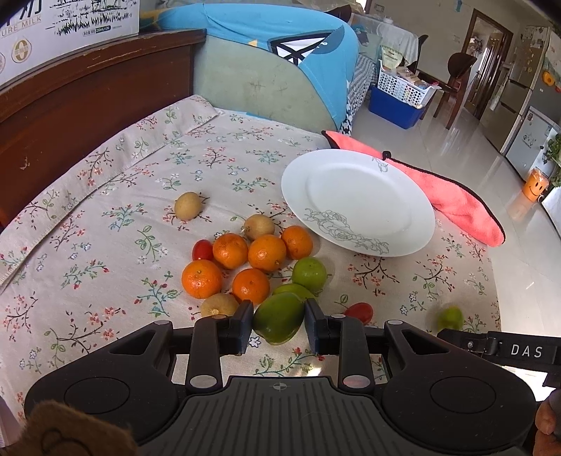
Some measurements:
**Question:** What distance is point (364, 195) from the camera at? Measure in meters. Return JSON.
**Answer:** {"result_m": 0.329}

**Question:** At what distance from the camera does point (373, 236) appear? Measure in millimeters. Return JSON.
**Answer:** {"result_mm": 279}

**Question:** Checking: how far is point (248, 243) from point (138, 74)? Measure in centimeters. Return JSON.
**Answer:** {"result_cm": 32.5}

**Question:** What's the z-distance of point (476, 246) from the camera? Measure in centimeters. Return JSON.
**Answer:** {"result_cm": 32.1}

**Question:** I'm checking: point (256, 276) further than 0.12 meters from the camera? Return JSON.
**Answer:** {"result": true}

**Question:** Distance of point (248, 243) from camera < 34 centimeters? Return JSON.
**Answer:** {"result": true}

